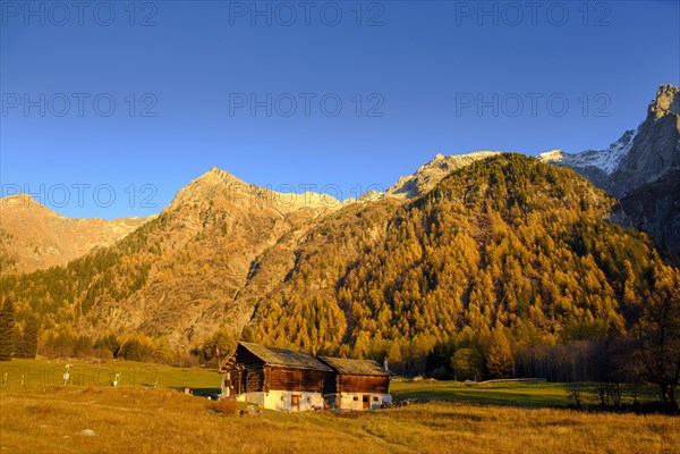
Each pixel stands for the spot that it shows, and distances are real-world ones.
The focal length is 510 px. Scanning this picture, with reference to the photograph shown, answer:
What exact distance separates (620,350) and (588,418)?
13.7m

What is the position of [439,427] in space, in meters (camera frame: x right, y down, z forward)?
(7.09, 14.29, 36.28)

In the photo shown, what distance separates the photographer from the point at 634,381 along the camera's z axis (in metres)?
44.6

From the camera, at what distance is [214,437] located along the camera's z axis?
2700cm

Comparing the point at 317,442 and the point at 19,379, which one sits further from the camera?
the point at 19,379

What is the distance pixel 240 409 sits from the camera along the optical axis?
44812 mm

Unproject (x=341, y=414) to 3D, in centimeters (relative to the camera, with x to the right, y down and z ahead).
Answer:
(17, 1869, 5059)

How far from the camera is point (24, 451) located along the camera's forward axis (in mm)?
20312

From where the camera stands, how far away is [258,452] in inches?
919

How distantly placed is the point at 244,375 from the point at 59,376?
3740cm

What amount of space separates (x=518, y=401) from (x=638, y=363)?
15.5 m

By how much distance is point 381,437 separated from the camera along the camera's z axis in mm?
32375

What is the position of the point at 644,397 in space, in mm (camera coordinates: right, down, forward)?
(31597, 17711, 52719)

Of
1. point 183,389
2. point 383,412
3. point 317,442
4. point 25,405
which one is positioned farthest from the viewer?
point 183,389

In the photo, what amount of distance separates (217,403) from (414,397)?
31160mm

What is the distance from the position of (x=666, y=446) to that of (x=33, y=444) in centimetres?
3042

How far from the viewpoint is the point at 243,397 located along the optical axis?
194ft

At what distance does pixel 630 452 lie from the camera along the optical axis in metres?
25.3

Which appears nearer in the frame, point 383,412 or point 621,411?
point 621,411

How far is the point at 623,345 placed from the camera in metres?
47.1

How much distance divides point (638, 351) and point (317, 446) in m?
33.1

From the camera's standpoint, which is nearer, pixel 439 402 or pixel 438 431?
pixel 438 431

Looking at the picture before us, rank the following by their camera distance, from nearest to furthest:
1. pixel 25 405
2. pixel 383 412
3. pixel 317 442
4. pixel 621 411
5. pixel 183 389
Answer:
pixel 317 442 < pixel 25 405 < pixel 621 411 < pixel 383 412 < pixel 183 389
